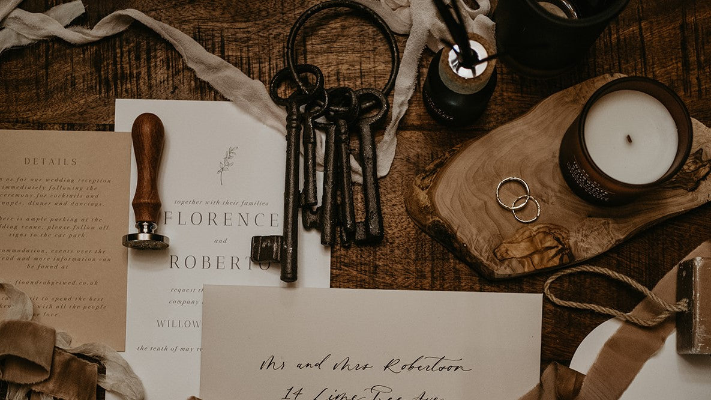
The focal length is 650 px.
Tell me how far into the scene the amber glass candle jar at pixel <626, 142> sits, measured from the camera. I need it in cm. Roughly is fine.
35 centimetres
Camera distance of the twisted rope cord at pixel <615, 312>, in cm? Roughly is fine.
37 centimetres
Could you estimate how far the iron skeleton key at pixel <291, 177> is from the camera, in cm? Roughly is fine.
37 centimetres
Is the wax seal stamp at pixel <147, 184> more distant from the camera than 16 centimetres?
yes
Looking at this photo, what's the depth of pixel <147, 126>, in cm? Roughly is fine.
37 centimetres
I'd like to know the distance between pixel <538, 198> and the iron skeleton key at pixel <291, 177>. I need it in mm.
141 millimetres
